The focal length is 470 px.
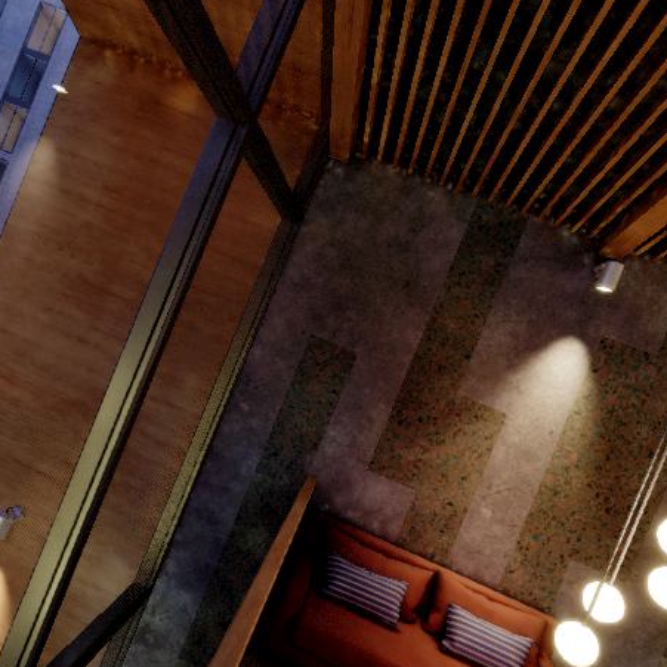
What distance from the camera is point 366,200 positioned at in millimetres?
4667

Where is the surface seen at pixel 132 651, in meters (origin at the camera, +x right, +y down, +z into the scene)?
(-2.02, 3.19, 4.62)

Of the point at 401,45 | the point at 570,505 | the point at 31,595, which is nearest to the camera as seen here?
the point at 31,595

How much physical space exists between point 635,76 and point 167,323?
11.2 feet

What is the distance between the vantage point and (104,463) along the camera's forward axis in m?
2.62

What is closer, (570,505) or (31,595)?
(31,595)

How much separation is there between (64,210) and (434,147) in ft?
12.4

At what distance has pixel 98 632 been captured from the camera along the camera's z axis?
3.81 meters

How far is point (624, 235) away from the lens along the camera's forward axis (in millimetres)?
4153

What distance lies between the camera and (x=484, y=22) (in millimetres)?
3193

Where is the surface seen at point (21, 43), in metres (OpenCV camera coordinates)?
(-18.40, -17.04, 27.39)

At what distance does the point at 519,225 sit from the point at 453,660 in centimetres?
376

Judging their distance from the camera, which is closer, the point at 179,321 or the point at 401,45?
the point at 401,45

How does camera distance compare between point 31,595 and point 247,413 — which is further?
point 247,413

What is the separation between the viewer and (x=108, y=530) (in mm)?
4700

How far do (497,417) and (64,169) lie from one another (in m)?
5.07

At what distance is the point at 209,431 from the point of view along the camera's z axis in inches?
183

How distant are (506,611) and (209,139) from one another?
430 cm

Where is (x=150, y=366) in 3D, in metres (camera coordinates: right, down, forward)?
(-1.05, 0.18, 2.65)

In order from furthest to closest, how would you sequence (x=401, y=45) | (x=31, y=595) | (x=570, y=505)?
(x=570, y=505)
(x=401, y=45)
(x=31, y=595)

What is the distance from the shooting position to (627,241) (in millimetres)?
4201

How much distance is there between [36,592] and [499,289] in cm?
422

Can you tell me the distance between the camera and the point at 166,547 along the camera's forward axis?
4.60 meters
